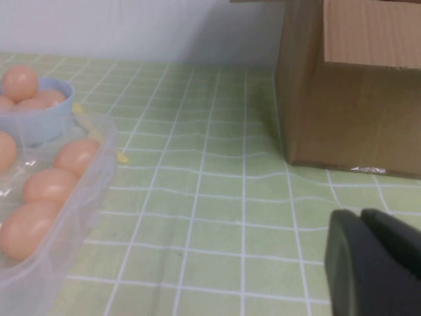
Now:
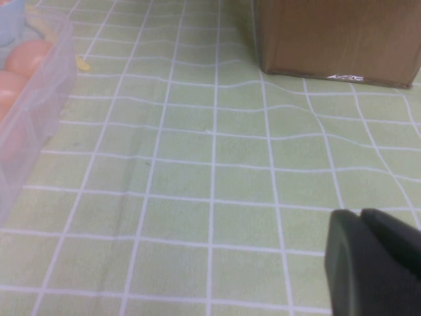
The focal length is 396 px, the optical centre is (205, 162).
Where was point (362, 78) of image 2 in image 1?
[384, 171]
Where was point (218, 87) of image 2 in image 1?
[246, 178]
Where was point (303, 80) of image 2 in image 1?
[327, 171]
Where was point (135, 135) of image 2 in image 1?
[168, 226]
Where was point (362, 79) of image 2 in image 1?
[384, 172]
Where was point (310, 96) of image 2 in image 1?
[334, 187]
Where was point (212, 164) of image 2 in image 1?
[241, 255]
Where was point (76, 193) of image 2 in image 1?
[114, 284]
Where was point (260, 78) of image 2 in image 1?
[286, 170]
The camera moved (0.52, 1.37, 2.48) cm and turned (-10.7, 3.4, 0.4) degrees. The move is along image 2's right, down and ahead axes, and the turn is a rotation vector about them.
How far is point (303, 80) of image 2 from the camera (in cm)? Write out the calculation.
Match in image 1: (327, 171)
Lens distortion: small
Without the rotation = (327, 171) rotated by (10.7, -3.4, -0.4) degrees = (303, 96)
Parallax in y = 96 - 80 = 16 px
Pixels from centre = 96 - 162 = -66 px
Depth = (focal length * move down - pixels from centre * move ahead) / parallax = (396 * 1.37 - (-66) * 2.48) / 16 = (542.52 - (-163.68)) / 16 = 706.2 / 16 = 44.1 cm
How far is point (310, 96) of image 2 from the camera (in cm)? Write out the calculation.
Match in image 1: (334, 187)
Lens distortion: small
Without the rotation = (334, 187) rotated by (10.7, -3.4, -0.4) degrees = (309, 112)
Parallax in y = 112 - 96 = 16 px
Pixels from centre = 112 - 162 = -50 px
Depth = (focal length * move down - pixels from centre * move ahead) / parallax = (396 * 1.37 - (-50) * 2.48) / 16 = (542.52 - (-124)) / 16 = 666.52 / 16 = 41.7 cm
